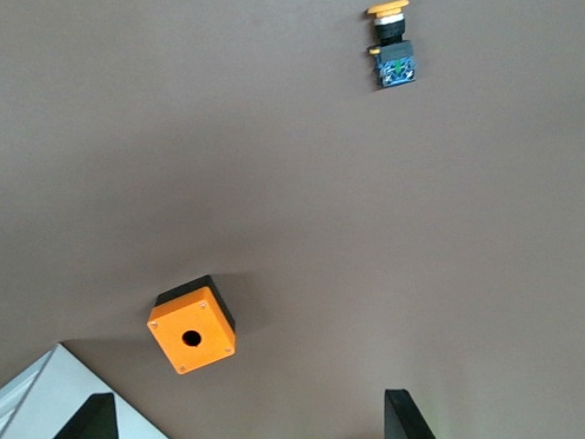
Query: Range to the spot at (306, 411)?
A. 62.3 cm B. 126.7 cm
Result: A
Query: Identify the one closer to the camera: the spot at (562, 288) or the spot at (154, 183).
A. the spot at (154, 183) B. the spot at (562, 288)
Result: A
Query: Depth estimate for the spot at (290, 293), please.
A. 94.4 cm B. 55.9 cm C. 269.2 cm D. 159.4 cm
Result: B
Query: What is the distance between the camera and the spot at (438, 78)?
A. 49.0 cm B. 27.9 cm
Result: A
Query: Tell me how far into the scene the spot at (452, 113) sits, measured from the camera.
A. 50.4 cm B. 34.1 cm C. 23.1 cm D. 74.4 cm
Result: A
